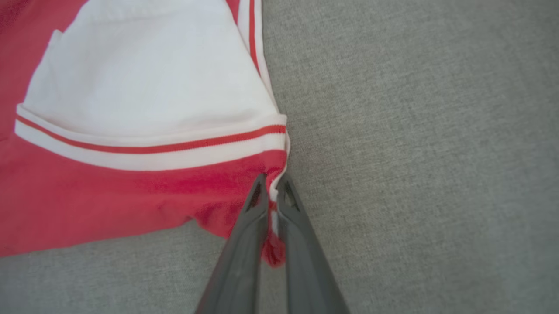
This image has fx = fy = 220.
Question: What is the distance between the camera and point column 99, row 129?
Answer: Around 0.121 metres

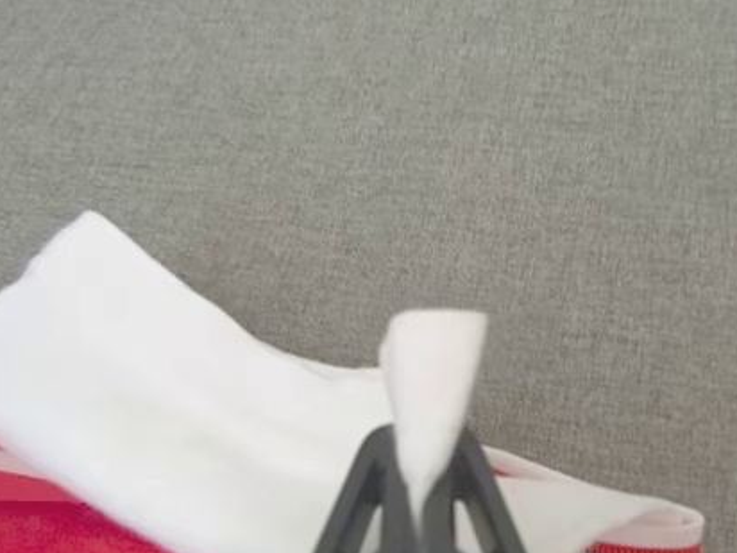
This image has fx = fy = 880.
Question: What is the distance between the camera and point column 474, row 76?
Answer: Around 0.253 metres

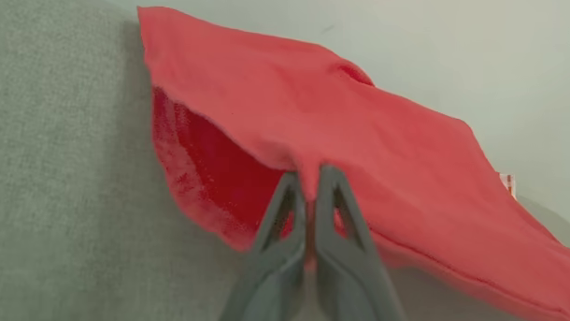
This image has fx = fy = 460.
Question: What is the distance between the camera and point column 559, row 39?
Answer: Around 0.524 metres

